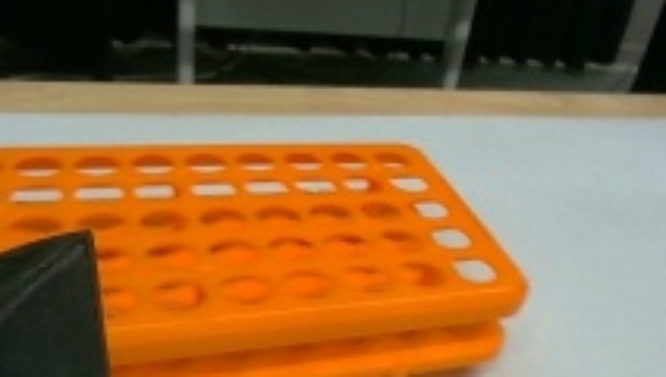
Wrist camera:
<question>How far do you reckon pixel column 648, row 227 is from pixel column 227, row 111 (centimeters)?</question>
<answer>That's roughly 30.1 centimeters.</answer>
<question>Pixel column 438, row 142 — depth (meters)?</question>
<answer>It's about 0.478 meters away.</answer>
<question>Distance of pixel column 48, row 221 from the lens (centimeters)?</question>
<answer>It's roughly 26.0 centimeters from the lens.</answer>
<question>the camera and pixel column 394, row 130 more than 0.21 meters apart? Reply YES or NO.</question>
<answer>YES</answer>
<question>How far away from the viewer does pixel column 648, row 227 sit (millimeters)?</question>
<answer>413 millimeters or so.</answer>
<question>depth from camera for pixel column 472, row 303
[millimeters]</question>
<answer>It's 253 millimeters away.</answer>
